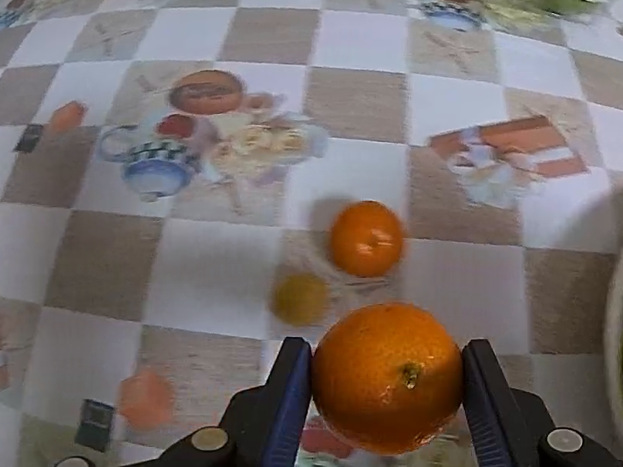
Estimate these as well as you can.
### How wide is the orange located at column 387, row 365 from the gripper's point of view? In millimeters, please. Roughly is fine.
roughly 37 mm

